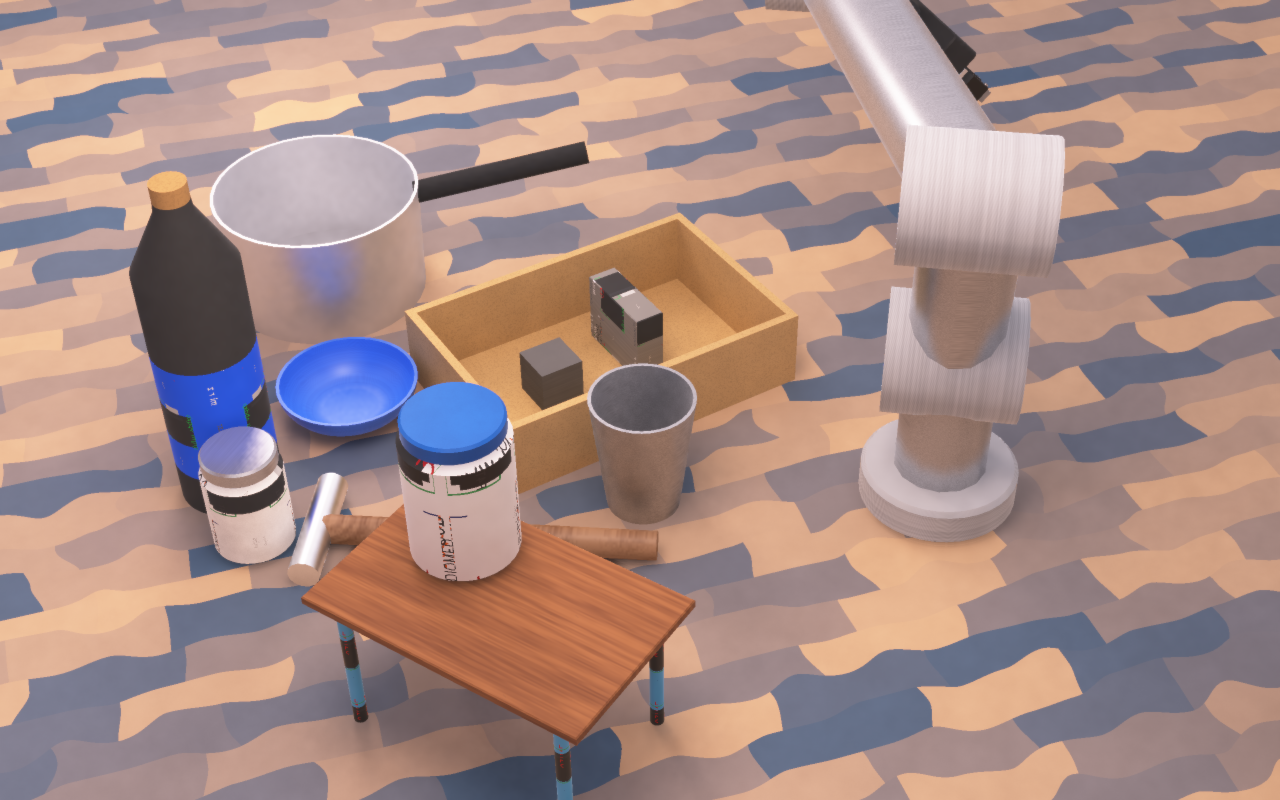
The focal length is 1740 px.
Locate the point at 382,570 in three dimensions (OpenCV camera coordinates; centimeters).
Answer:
(-18.7, 12.4, 126.0)

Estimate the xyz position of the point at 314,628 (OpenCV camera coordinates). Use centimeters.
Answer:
(-26.1, 18.3, 139.6)

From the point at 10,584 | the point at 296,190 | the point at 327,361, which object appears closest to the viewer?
the point at 10,584

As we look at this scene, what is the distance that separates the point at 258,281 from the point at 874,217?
64.3 centimetres

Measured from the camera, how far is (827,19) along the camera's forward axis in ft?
4.950

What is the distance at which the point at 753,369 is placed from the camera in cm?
159.1

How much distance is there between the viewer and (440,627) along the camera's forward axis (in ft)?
3.992

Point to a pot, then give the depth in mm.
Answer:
(335, 208), 1810 mm

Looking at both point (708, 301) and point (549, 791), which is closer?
point (549, 791)

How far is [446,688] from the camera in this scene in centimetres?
134.6

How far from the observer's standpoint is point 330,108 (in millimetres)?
2026

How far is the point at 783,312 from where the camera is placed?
62.52 inches

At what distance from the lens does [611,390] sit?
57.84 inches

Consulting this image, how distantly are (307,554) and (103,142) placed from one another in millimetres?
770

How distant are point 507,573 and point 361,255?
486 mm

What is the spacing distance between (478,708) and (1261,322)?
2.850 feet

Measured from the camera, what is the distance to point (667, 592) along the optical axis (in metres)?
1.240

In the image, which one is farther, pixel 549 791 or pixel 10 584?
pixel 10 584
